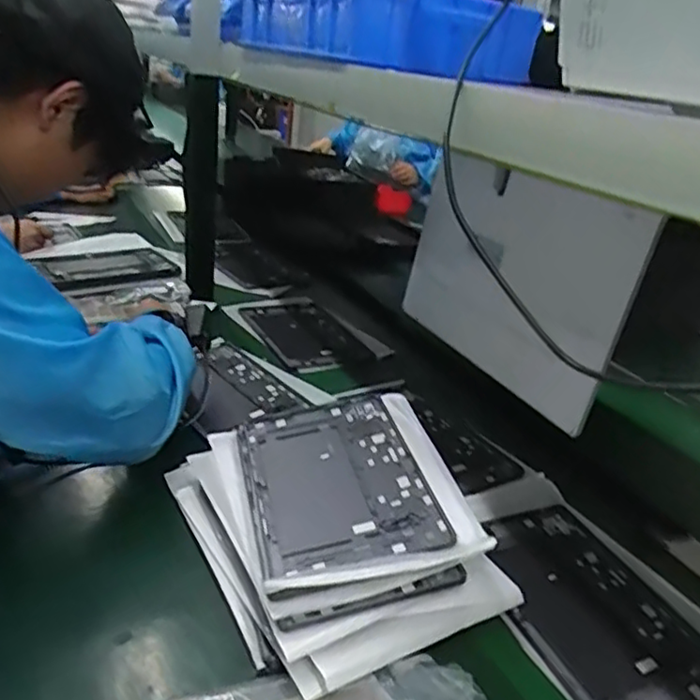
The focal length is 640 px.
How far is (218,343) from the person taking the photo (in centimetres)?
102.9

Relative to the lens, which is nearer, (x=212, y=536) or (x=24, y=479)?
(x=212, y=536)

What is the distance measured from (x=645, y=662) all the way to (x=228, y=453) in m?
0.46

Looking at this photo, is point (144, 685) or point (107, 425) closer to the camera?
point (144, 685)

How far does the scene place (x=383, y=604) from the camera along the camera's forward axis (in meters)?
0.54

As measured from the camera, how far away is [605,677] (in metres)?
0.56

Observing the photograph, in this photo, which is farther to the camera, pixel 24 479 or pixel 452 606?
pixel 24 479

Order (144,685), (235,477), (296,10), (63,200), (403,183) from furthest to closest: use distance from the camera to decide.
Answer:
(403,183) → (63,200) → (296,10) → (235,477) → (144,685)

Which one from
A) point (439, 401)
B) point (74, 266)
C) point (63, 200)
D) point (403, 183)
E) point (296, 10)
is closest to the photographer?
point (296, 10)

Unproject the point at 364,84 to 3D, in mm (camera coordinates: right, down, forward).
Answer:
(17, -301, 730)

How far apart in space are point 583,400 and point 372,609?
39.4cm

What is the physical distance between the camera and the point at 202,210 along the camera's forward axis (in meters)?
1.16

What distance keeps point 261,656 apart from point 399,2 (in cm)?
65.4

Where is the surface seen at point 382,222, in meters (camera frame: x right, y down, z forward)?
(0.097, -0.380, 1.918)

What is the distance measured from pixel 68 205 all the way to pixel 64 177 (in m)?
0.81

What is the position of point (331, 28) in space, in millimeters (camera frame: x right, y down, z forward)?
(-20, -359, 718)

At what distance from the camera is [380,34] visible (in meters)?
0.69

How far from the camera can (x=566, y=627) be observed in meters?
0.61

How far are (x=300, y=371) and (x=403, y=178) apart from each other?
4.438 ft

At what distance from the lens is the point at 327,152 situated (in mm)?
2538

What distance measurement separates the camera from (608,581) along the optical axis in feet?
2.21

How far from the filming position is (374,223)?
1907 millimetres

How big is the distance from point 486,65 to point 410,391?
1.559 ft
